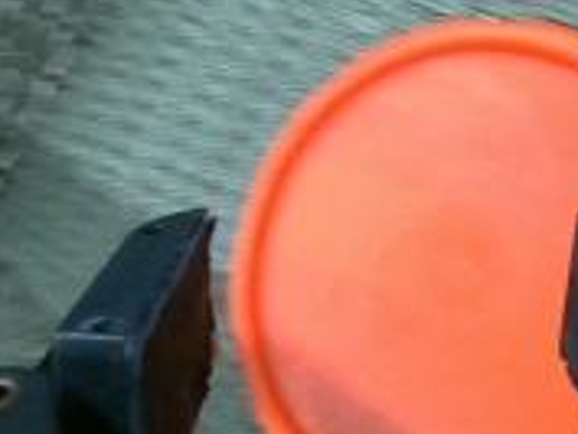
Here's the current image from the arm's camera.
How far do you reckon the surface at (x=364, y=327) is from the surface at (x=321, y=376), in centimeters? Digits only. 2.0
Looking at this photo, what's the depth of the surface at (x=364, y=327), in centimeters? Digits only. 21.5
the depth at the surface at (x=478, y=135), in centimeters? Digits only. 21.0
